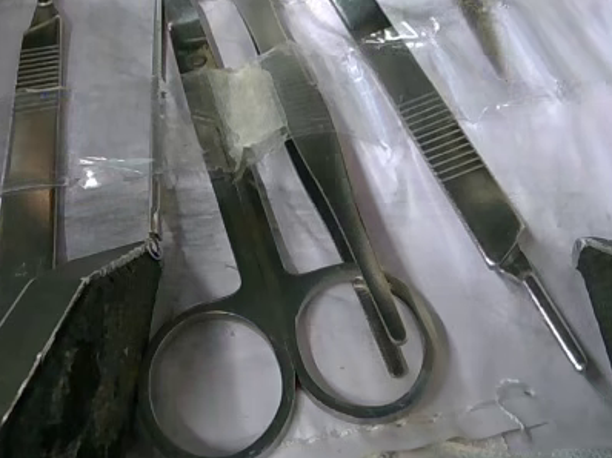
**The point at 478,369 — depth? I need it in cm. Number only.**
9.2

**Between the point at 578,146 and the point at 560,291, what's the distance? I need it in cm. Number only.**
3.3

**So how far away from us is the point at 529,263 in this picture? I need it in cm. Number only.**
10.2

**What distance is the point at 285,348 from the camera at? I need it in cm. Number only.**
9.5

